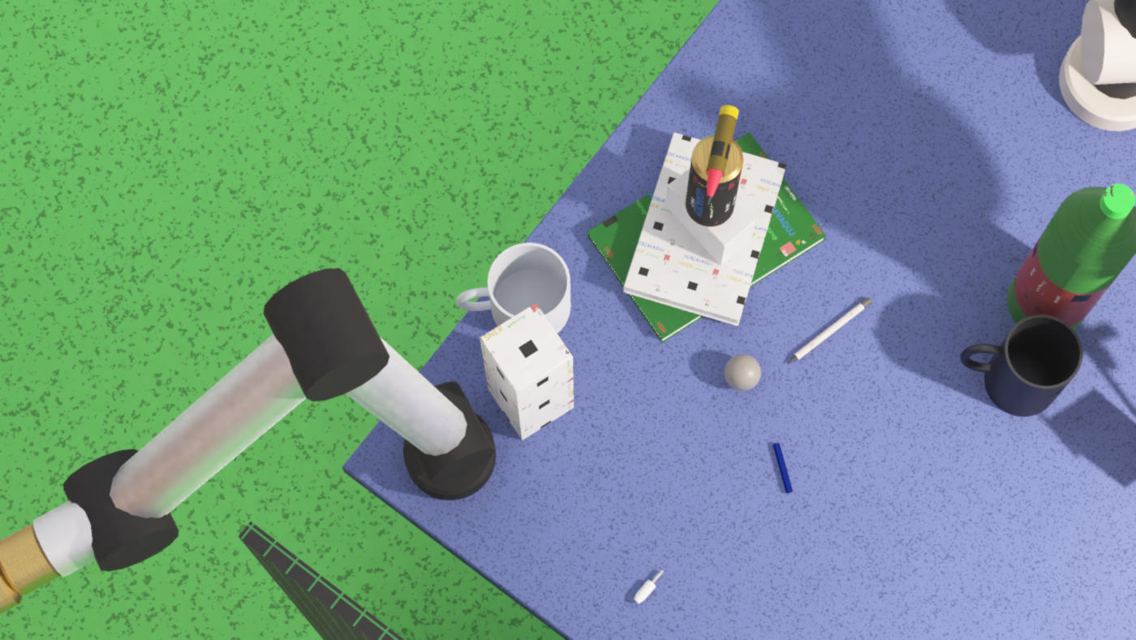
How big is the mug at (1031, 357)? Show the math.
Real size ≈ 11.8 cm
Endpoints: (987, 392), (1071, 327)
Size in pixels = √((1071 - 987)² + (392 - 327)²) = 106 px
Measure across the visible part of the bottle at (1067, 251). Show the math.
Real size ≈ 8.6 cm
Endpoints: (1041, 235), (1113, 281)
Size in pixels = √((1113 - 1041)² + (281 - 235)²) = 85 px
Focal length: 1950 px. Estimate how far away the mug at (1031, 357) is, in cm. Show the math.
Depth = focal length · real size / size in pixels = 1950 · 11.8 / 106 = 217.1 cm
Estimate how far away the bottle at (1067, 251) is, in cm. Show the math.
Depth = focal length · real size / size in pixels = 1950 · 8.6 / 85 = 197.3 cm
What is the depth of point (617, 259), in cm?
217.4
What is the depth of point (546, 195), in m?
3.137
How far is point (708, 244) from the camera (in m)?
2.135
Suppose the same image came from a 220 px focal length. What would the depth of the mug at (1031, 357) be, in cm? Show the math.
Depth = focal length · real size / size in pixels = 220 · 11.8 / 106 = 24.5 cm
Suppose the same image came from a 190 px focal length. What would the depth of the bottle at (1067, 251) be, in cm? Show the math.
Depth = focal length · real size / size in pixels = 190 · 8.6 / 85 = 19.2 cm
